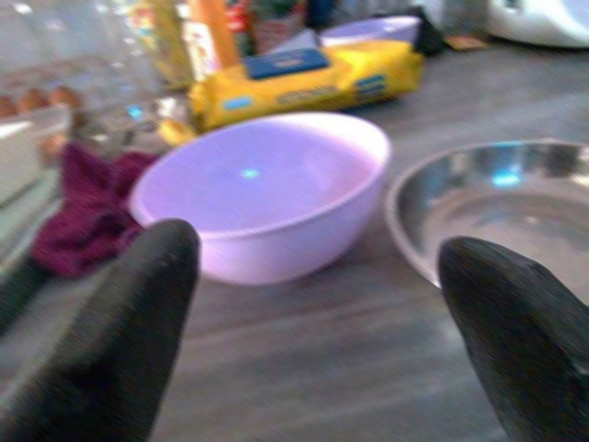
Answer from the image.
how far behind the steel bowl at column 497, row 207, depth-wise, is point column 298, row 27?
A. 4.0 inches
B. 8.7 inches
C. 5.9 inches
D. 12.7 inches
D
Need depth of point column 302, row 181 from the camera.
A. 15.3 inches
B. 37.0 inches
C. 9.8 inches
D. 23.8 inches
C
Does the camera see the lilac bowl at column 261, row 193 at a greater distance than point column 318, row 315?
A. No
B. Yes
B
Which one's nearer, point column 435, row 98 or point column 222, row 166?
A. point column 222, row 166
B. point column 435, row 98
A
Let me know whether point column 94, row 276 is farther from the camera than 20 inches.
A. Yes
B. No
B
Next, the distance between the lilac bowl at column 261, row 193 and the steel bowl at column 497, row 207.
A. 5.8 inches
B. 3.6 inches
A
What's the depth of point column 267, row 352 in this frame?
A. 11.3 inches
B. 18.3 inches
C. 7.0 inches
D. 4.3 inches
C
